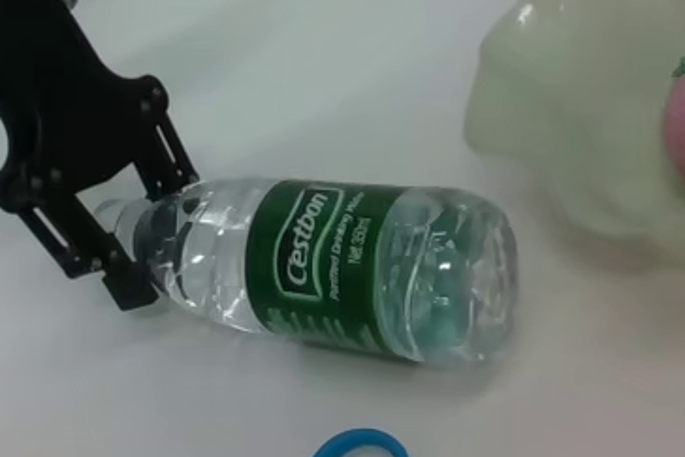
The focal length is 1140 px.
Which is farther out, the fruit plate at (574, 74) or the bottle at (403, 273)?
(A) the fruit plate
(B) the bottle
A
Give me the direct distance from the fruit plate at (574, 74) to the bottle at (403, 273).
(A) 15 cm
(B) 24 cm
A
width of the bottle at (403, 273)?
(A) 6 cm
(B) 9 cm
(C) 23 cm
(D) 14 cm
A
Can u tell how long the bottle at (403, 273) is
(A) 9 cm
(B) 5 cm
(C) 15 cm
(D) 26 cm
C
